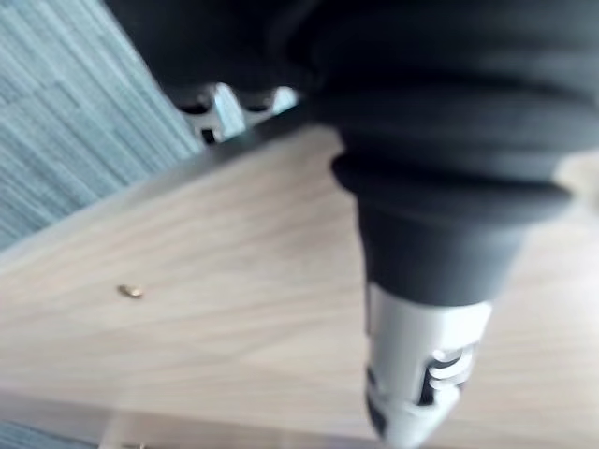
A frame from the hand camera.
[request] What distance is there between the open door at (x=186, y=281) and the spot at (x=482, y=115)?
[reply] Estimated: 12.3 cm.
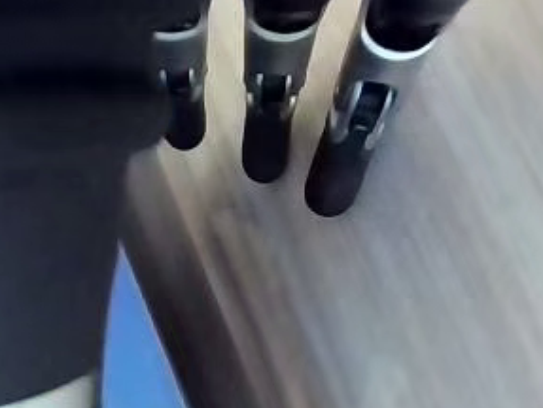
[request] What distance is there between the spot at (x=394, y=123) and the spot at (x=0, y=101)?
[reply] Estimated: 10.2 cm.
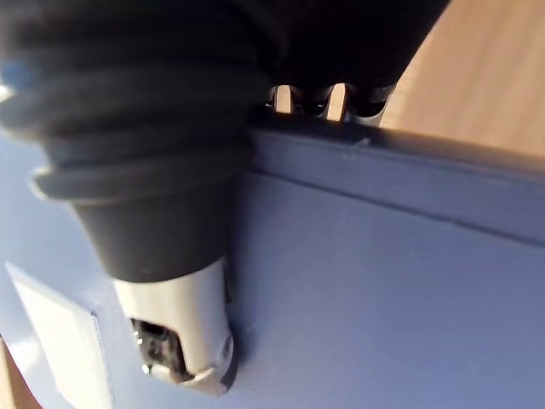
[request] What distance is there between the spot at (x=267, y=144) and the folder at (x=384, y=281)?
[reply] Estimated: 4.6 cm.
